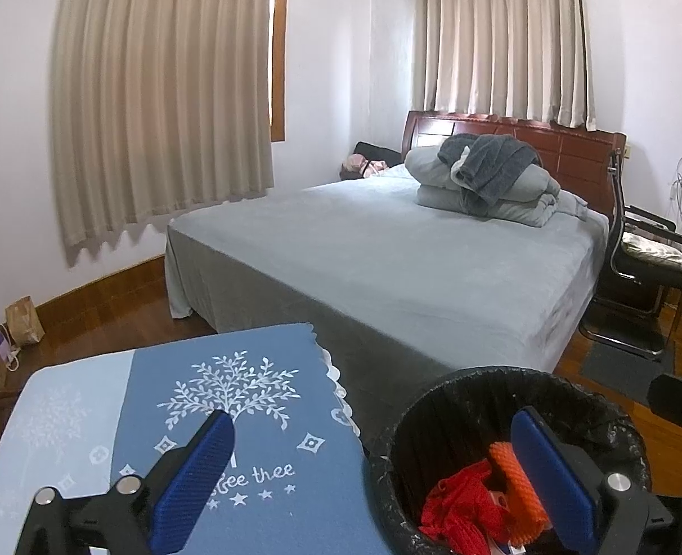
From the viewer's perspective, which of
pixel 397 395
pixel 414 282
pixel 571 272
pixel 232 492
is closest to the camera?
pixel 232 492

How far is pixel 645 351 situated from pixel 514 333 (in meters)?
1.224

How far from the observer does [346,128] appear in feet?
9.655

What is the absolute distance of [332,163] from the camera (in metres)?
2.957

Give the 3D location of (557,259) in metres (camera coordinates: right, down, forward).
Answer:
(0.729, -0.077, 1.002)

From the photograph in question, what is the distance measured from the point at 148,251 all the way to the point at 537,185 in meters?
2.256

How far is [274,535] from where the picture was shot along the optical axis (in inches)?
10.00

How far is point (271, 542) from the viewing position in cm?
24.7

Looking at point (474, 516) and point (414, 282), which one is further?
point (414, 282)

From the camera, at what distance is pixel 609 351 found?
3.934 feet

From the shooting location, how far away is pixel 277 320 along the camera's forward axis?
1.017 metres

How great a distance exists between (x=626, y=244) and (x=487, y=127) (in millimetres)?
1460

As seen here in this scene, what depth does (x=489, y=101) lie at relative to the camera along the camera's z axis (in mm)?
2146

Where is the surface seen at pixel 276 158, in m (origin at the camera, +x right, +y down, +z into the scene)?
(-0.509, -0.927, 2.546)

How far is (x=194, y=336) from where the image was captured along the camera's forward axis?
1.504 meters

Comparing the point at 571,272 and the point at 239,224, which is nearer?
the point at 571,272

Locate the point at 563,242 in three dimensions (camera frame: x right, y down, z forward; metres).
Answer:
(0.888, -0.162, 1.177)

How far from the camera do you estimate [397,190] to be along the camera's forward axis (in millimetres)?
2054

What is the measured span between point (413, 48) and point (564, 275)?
2.415 metres

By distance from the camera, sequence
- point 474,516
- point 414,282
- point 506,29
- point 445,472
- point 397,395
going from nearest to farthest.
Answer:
point 474,516
point 445,472
point 397,395
point 414,282
point 506,29

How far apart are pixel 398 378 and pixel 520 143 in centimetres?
132.1

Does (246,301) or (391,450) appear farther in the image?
(246,301)

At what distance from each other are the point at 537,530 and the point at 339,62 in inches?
127.94
